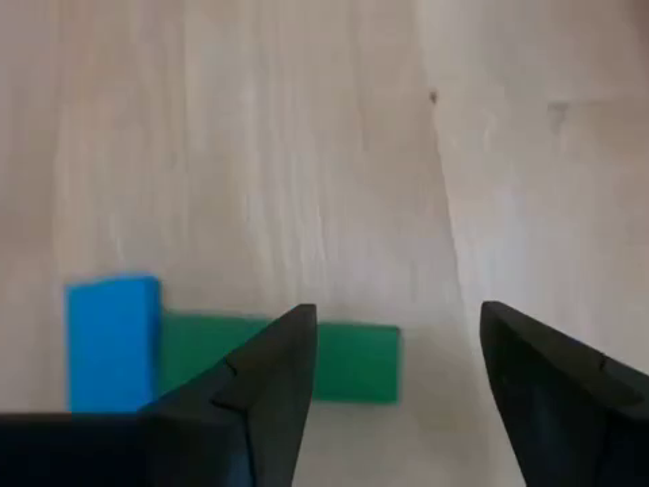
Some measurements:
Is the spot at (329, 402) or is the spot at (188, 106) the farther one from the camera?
The spot at (188, 106)
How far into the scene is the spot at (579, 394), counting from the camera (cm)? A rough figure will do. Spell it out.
Six centimetres
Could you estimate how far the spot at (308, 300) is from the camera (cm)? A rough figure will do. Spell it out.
Fifteen centimetres
